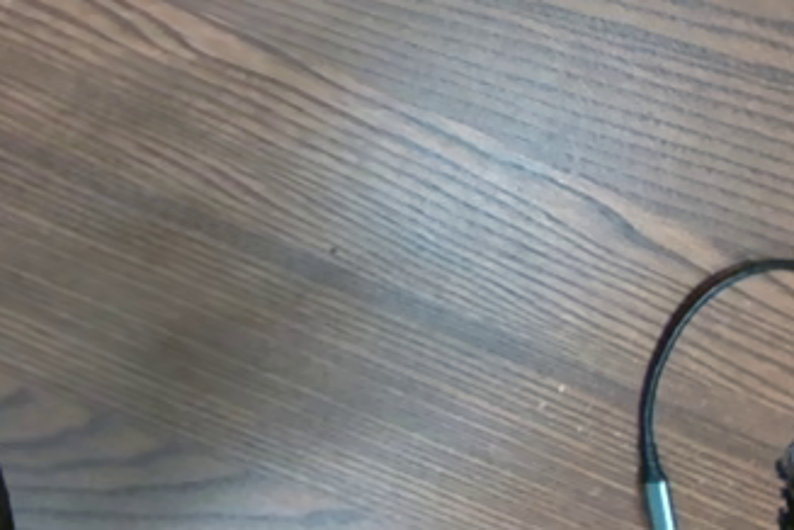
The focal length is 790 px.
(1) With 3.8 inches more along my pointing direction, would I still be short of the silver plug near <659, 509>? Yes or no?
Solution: yes
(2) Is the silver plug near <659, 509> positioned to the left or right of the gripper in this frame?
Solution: right
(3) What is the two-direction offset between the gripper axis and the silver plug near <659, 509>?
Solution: right by 4.3 inches, down by 7.4 inches
